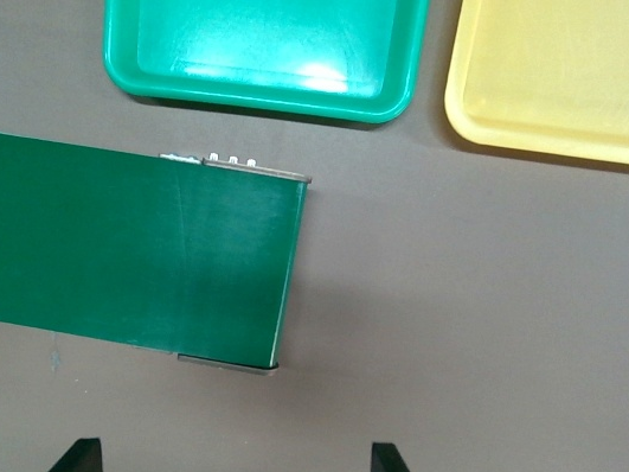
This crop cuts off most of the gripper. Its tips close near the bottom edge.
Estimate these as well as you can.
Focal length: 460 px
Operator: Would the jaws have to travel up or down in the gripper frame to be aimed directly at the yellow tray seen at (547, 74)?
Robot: To aim directly at the yellow tray seen at (547, 74), the end effector must shift, in its own frame, up.
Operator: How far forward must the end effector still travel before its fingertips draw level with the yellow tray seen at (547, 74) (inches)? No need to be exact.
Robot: The yellow tray seen at (547, 74) is 9 inches ahead.
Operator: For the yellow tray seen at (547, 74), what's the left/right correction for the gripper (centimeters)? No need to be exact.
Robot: From here, 24 centimeters right.
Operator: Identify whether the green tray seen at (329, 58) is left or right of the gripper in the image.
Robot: Pretty sure it's right.
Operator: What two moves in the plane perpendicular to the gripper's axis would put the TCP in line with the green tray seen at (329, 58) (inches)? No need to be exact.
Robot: To center the green tray seen at (329, 58) on the tool axis, the gripper moves 2 inches right and 9 inches up.
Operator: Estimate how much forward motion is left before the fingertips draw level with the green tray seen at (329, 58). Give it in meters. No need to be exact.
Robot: About 0.25 meters along the axis.
